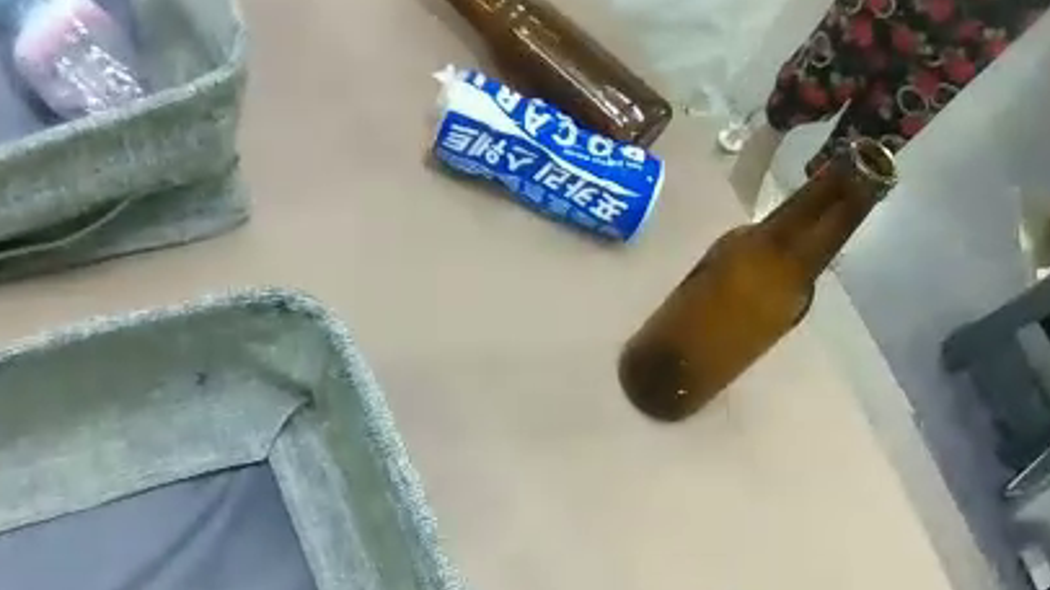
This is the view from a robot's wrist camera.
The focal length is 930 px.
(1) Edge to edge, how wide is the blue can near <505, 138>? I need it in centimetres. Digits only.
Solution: 5.4
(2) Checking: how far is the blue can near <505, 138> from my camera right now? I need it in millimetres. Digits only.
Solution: 489
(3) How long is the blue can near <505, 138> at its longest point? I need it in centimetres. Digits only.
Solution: 12.5
